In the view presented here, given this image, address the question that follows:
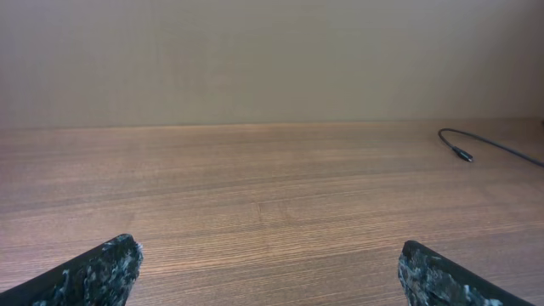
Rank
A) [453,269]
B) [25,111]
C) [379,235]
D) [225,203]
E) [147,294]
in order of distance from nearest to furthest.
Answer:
[453,269] → [147,294] → [379,235] → [225,203] → [25,111]

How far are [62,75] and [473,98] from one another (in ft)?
3.138

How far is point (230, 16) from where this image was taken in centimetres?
52.1

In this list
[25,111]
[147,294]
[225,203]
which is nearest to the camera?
[147,294]

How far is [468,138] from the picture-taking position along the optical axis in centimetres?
64.1

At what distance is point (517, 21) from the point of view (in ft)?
2.103

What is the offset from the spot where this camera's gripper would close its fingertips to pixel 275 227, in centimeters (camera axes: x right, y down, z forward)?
(0.5, 6.0, 25.7)

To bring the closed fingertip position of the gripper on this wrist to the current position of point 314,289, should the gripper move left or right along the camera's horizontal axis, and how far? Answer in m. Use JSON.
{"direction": "right", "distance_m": 0.043}

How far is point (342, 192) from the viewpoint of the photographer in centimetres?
42.6

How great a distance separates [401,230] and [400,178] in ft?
0.451

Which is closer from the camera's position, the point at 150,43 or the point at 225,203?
the point at 225,203

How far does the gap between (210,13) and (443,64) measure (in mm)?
551

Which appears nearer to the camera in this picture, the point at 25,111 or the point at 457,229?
the point at 457,229

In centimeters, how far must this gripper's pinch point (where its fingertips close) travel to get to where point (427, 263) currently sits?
4.9

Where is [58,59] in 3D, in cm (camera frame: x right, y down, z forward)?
(-39.3, -17.4, 50.0)

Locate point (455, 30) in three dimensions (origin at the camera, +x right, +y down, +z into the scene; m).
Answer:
(0.416, -0.282, 0.622)

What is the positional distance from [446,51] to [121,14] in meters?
0.699

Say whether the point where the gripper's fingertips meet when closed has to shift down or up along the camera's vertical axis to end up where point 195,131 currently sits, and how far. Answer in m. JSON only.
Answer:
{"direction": "up", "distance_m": 0.081}

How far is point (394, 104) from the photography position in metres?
0.693

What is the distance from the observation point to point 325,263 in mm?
308

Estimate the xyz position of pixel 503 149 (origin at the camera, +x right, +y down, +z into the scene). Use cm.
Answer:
(51.0, -1.0, 60.2)

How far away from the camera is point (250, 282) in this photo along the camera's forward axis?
0.922 ft

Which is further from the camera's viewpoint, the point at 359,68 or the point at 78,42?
the point at 359,68

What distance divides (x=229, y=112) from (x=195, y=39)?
16.4 cm

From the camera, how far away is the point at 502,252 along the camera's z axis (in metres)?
0.340

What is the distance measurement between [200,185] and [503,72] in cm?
80.9

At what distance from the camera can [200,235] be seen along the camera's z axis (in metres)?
0.332
